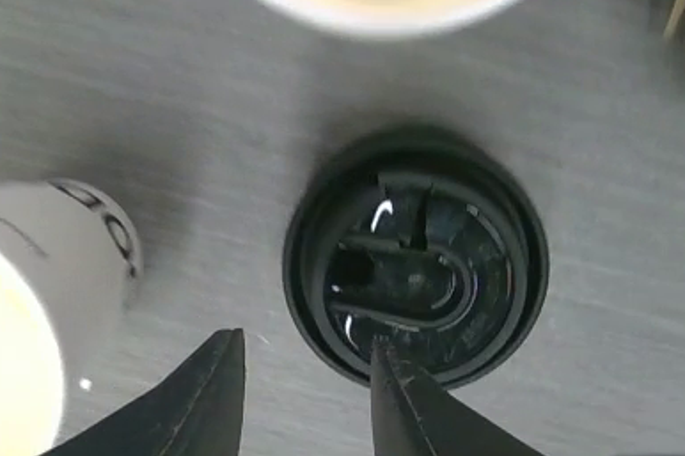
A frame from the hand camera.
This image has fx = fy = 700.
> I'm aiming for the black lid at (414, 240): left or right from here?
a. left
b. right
b. right
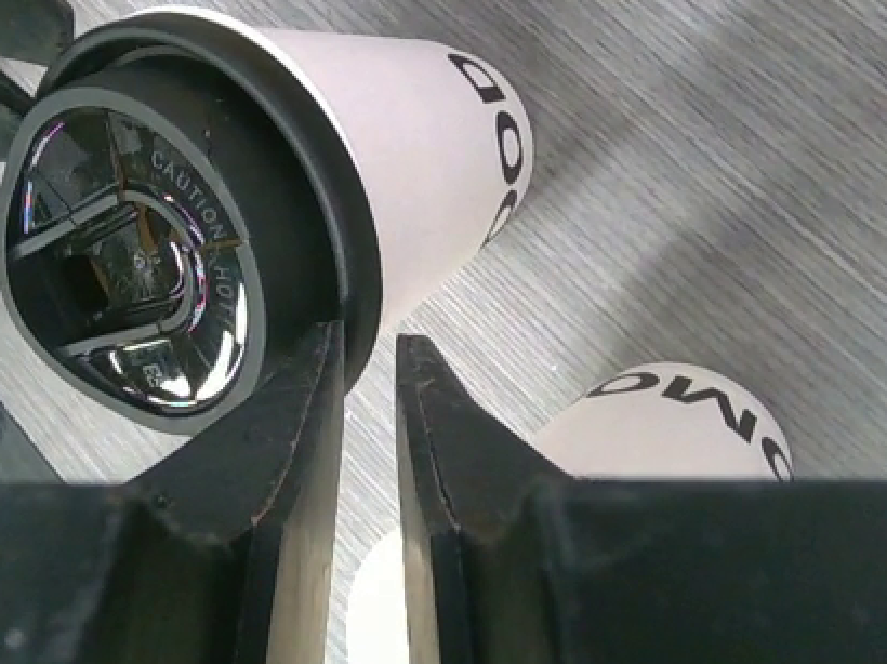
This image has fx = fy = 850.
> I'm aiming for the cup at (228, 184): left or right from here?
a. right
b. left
b. left
